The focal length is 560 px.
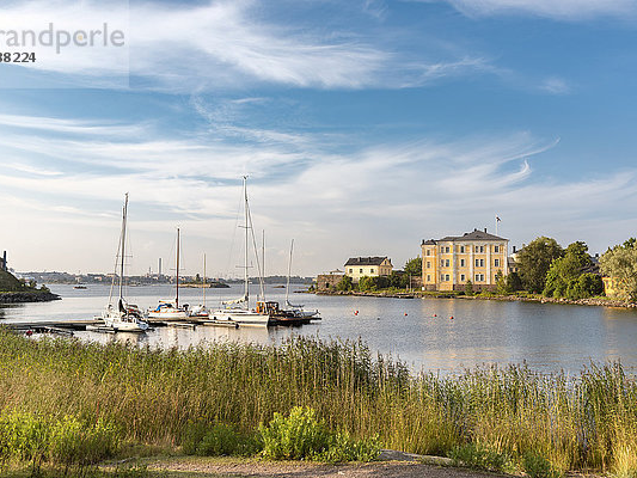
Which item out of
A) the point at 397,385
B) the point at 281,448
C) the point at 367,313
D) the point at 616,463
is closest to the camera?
the point at 281,448

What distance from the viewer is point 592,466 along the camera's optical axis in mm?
11073

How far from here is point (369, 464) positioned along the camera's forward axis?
800 centimetres

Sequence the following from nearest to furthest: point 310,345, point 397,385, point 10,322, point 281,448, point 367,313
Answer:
point 281,448 → point 397,385 → point 310,345 → point 10,322 → point 367,313

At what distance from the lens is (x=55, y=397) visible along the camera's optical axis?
9269 millimetres

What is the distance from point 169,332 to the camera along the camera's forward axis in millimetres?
50351

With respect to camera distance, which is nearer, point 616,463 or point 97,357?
point 616,463

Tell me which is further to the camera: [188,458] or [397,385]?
[397,385]

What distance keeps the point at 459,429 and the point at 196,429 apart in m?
6.23

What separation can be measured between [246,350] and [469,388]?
20.8 feet

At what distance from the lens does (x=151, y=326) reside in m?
55.4

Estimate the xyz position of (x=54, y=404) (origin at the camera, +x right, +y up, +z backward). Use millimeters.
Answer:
(-4380, -2748, -9129)

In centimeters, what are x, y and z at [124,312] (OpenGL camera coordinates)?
(-1813, -690, -5166)

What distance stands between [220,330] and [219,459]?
150 ft

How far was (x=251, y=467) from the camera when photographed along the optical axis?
7.69 m

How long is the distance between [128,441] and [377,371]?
349 inches

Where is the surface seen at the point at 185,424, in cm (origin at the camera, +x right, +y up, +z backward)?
(-245, -343, -1021)

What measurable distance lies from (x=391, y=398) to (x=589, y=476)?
4.07 metres

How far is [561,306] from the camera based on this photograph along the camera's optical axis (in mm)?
79471

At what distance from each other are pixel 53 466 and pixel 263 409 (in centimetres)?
484

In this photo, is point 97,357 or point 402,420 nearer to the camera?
point 402,420

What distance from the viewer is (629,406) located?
11989 mm

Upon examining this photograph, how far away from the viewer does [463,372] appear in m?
25.4
